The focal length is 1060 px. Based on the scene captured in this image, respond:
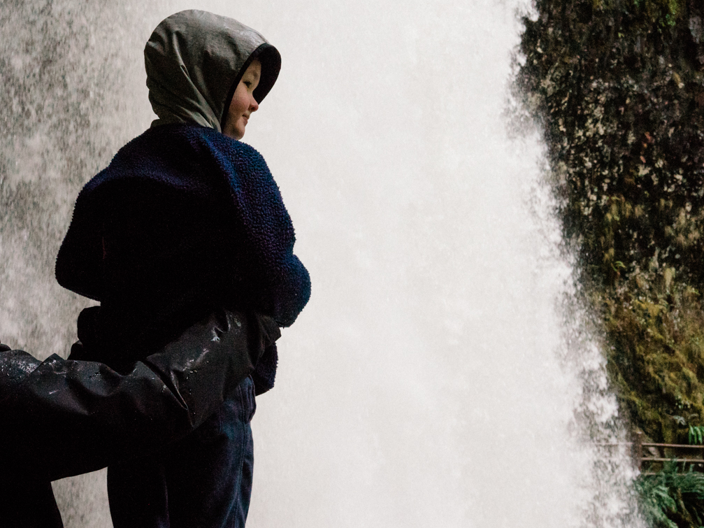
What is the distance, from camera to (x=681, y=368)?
44.0 ft

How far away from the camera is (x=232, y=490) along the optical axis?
199cm

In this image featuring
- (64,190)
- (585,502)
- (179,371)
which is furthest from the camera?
(585,502)

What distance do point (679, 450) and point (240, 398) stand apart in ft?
36.2

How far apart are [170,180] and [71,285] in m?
0.37

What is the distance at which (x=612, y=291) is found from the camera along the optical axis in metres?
13.8

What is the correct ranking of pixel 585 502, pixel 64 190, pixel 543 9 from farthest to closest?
pixel 543 9
pixel 585 502
pixel 64 190

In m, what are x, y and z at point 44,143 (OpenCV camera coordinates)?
(-2.13, -0.84, 7.21)

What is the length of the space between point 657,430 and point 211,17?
1148cm

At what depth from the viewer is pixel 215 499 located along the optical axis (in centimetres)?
196

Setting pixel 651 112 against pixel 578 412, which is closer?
pixel 578 412

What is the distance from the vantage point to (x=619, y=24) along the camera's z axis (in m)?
13.7

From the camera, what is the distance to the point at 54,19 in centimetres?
739

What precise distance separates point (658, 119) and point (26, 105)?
30.4 feet

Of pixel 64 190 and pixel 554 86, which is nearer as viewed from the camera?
pixel 64 190

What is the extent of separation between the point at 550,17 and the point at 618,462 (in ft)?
17.9

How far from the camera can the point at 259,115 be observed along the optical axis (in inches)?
289

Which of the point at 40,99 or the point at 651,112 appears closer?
the point at 40,99

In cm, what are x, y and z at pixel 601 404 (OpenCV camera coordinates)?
(285, 163, 1266)

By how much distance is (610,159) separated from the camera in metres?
14.1

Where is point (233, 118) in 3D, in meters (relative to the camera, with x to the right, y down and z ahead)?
(-0.23, -0.29, 2.09)

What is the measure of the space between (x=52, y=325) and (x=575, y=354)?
6.73m

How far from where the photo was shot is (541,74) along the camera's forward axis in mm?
13490
